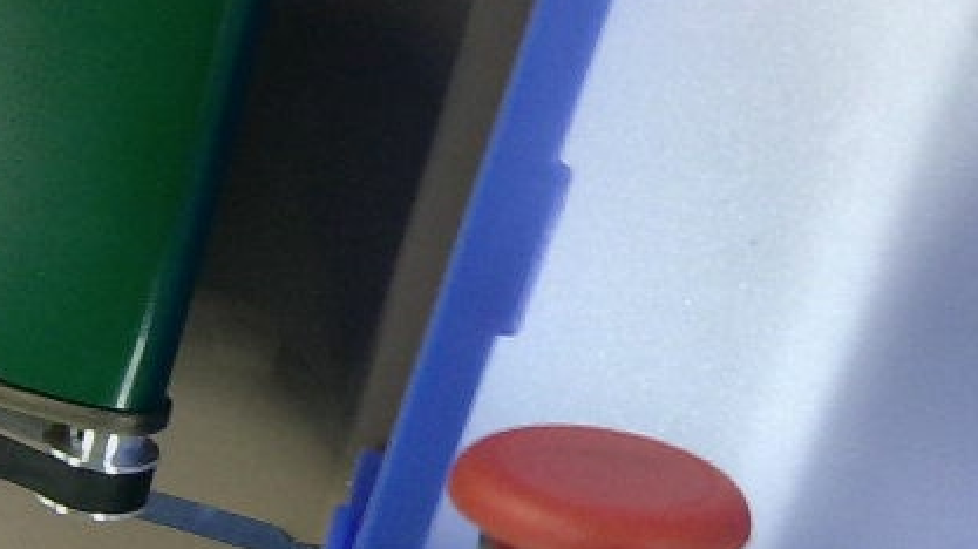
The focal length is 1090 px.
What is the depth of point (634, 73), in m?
0.285
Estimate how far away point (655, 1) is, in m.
0.281
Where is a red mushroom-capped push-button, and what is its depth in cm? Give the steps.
Location: (599, 503)
Opposite edges: (449, 484), (747, 538)
Size in pixels = √((747 - 449)² + (538 - 484)²) = 303 px
Actual size ≈ 4.2 cm
Distance = focal length · actual size / size in pixels = 1090 · 4.2 / 303 = 15.1 cm
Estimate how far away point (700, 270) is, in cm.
29.7
